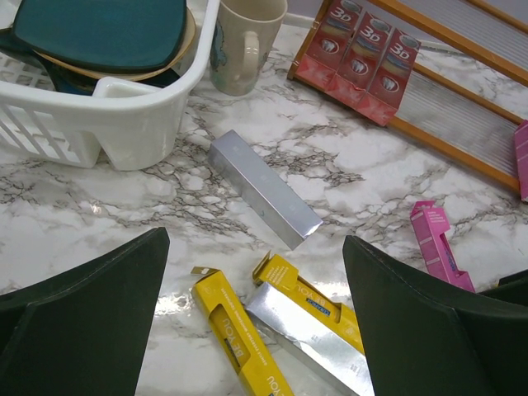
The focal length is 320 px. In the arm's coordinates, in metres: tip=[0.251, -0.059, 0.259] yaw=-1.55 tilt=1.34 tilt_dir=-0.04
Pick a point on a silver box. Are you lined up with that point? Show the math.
Silver box: pixel (285, 212)
Going straight down, the gripper lands at: (209, 308)
Gap right in the picture ≈ 0.081 m
Gap up in the picture ≈ 0.113 m
Picture right, in the arm's axes = (cos(yaw), sin(yaw)) = (cos(-1.55), sin(-1.55)) = (0.021, -1.000)
Picture up, in the arm's axes = (-sin(yaw), cos(yaw)) = (1.000, 0.021)
Move = gap right × picture right + gap up × picture up = 0.081 × (0.021, -1.000) + 0.113 × (1.000, 0.021) = (0.115, -0.079) m
New position = tip + move = (0.251, -0.059) + (0.115, -0.079) = (0.366, -0.138) m
Length of the move = √(0.115² + (-0.079)²) = 0.140 m
Lined up (within 0.02 m)? 0.140 ≥ 0.02, so no
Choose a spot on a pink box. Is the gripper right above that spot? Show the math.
Pink box: pixel (430, 220)
Going straight down, the gripper lands at: (209, 308)
Gap right in the picture ≈ 0.300 m
Gap up in the picture ≈ 0.130 m
Picture right, in the arm's axes = (cos(yaw), sin(yaw)) = (cos(-1.55), sin(-1.55)) = (0.021, -1.000)
Picture up, in the arm's axes = (-sin(yaw), cos(yaw)) = (1.000, 0.021)
Move = gap right × picture right + gap up × picture up = 0.300 × (0.021, -1.000) + 0.130 × (1.000, 0.021) = (0.136, -0.297) m
New position = tip + move = (0.251, -0.059) + (0.136, -0.297) = (0.387, -0.356) m
Length of the move = √(0.136² + (-0.297)²) = 0.327 m
Lined up (within 0.02 m)? 0.327 ≥ 0.02, so no
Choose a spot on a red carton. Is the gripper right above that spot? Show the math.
Red carton: pixel (378, 105)
Going straight down, the gripper lands at: (209, 308)
Gap right in the picture ≈ 0.230 m
Gap up in the picture ≈ 0.303 m
Picture right, in the arm's axes = (cos(yaw), sin(yaw)) = (cos(-1.55), sin(-1.55)) = (0.021, -1.000)
Picture up, in the arm's axes = (-sin(yaw), cos(yaw)) = (1.000, 0.021)
Move = gap right × picture right + gap up × picture up = 0.230 × (0.021, -1.000) + 0.303 × (1.000, 0.021) = (0.308, -0.224) m
New position = tip + move = (0.251, -0.059) + (0.308, -0.224) = (0.559, -0.283) m
Length of the move = √(0.308² + (-0.224)²) = 0.381 m
Lined up (within 0.02 m)? 0.381 ≥ 0.02, so no
